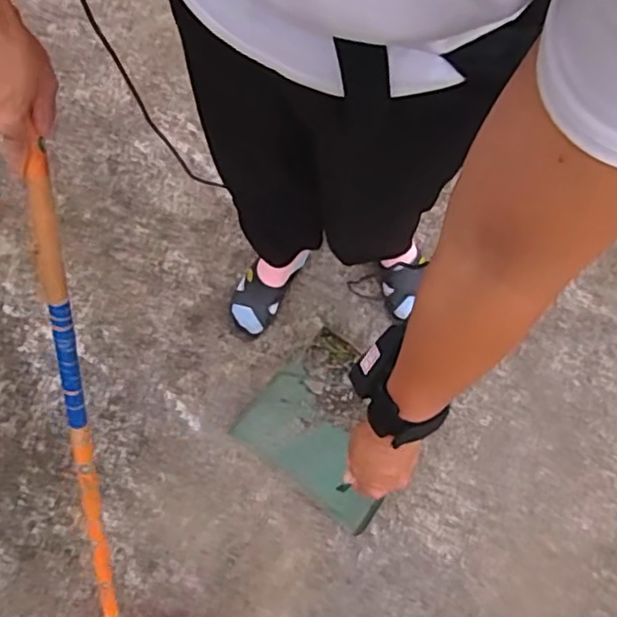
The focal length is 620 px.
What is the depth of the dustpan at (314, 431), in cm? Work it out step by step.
Opposite edges: (255, 398), (382, 502)
Actual span: about 29.5 cm
Apparent span = sqrt((382 - 255)^2 + (502 - 398)^2) = 164 px
Distance from the camera = focal length * actual span / apparent span = 620 * 29.5 / 164 = 111.5 cm
